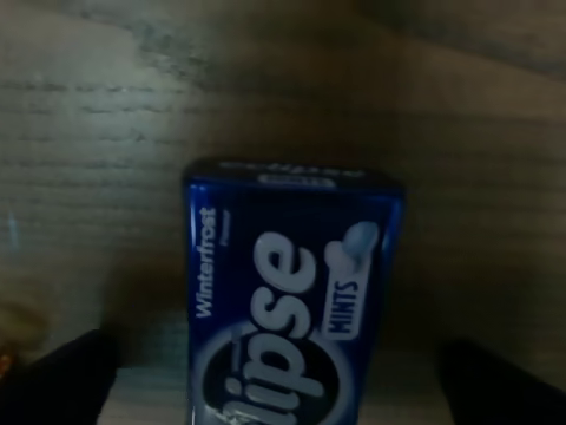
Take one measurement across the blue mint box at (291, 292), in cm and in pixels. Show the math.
Physical span ≈ 3.6 cm
Edges: (189, 292), (383, 292)
Span in the image = 383 − 189 = 194 px
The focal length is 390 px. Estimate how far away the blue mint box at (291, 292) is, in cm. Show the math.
Distance = focal length × physical span / span in the image = 390 × 3.6 / 194 = 7.2 cm
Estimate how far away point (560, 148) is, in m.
0.087
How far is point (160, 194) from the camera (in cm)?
8.7
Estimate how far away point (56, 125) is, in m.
0.083
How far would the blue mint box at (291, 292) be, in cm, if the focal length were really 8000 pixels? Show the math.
Distance = focal length × physical span / span in the image = 8000 × 3.6 / 194 = 148.5 cm
